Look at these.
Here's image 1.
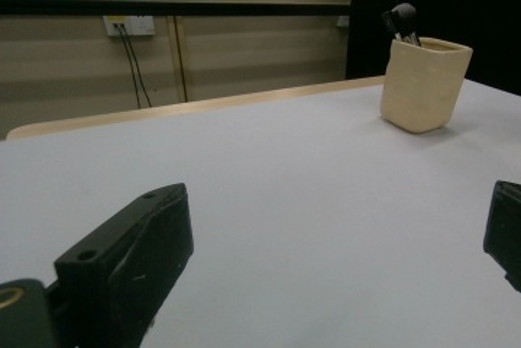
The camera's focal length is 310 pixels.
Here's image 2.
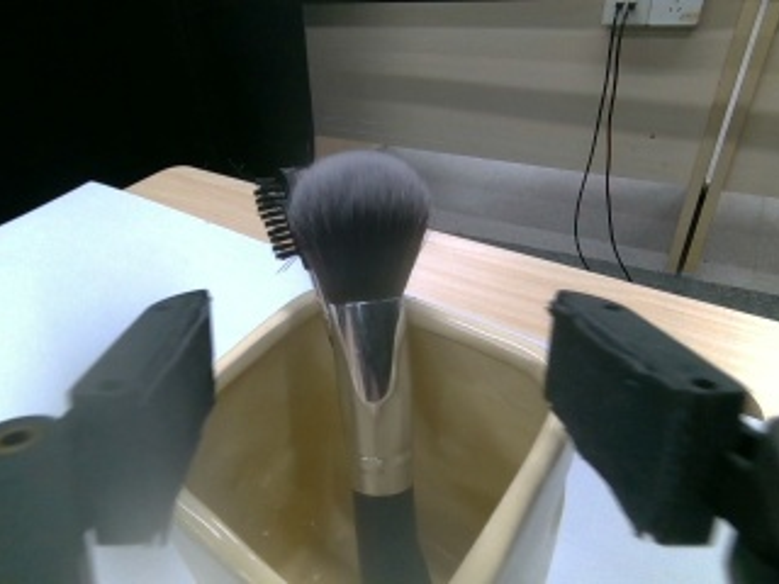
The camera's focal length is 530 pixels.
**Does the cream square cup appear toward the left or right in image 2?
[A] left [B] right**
[A] left

